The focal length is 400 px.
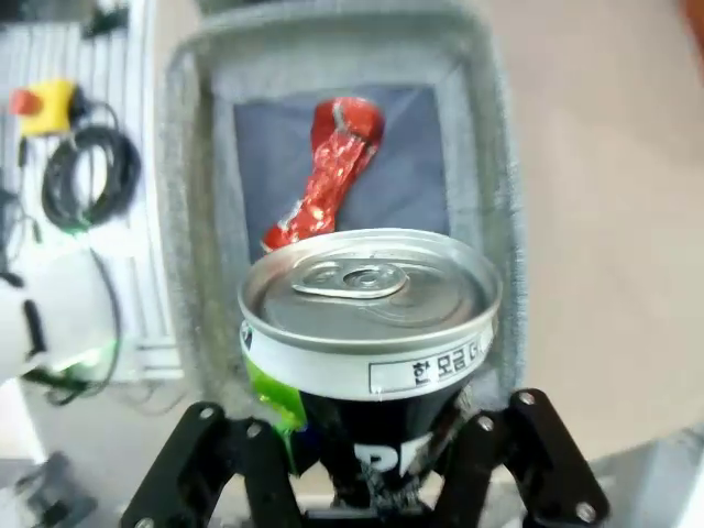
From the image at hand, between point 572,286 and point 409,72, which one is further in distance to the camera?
point 572,286

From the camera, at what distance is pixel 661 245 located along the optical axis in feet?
1.024

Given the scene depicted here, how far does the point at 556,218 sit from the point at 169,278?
12.09 inches

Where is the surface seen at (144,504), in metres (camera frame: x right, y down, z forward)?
(-0.050, 0.056, 0.075)

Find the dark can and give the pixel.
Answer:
[371, 319]

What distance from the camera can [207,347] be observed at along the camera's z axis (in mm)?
261

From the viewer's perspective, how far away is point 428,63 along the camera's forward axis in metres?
0.281

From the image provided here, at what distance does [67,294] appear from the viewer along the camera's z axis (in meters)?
0.378

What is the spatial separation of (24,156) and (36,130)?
0.087 metres

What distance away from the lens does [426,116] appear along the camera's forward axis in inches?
11.57

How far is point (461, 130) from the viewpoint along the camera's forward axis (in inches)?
11.44

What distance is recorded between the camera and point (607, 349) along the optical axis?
327 mm

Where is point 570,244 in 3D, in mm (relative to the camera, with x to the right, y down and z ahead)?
(191, -24, 316)

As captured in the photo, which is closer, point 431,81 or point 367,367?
point 367,367

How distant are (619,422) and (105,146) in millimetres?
692

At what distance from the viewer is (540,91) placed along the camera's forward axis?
30.1cm

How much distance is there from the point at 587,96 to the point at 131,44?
565mm

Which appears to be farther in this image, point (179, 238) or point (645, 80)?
point (645, 80)
